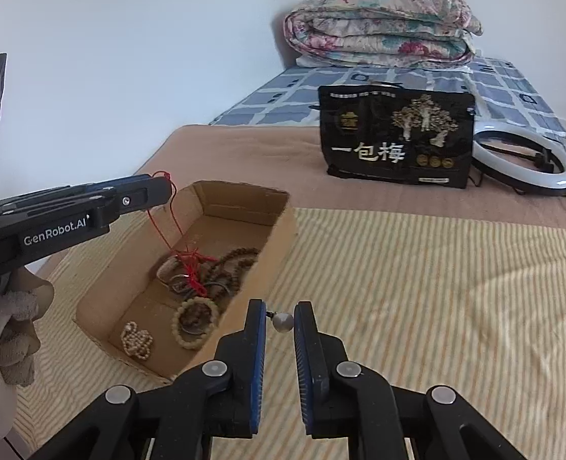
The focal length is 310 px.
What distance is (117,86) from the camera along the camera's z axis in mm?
557

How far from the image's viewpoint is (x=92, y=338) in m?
0.26

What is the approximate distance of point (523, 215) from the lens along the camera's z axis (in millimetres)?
357

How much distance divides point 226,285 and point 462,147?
371 millimetres

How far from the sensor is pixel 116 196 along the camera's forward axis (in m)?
0.15

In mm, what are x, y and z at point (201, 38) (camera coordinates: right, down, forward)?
(-227, -538, 739)

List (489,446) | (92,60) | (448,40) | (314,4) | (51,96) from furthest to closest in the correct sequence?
(314,4)
(448,40)
(92,60)
(51,96)
(489,446)

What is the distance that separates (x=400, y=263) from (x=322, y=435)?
12.19 inches

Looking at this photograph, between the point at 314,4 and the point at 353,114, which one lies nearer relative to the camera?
the point at 353,114

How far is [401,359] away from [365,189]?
27.3 cm

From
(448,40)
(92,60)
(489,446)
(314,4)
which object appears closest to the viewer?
(489,446)

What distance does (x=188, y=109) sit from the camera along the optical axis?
76.8cm

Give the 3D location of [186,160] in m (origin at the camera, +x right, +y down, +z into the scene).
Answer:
(-0.206, -0.149, 0.634)

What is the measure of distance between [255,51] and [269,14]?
202mm

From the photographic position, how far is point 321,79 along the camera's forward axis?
37.87 inches

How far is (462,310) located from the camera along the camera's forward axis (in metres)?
0.28

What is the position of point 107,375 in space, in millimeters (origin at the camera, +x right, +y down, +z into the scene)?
(-202, 170, 292)

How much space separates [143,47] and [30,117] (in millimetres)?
319

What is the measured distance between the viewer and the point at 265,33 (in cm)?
100.8

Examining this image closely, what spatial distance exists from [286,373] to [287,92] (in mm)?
876

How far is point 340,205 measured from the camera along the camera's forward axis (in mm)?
444
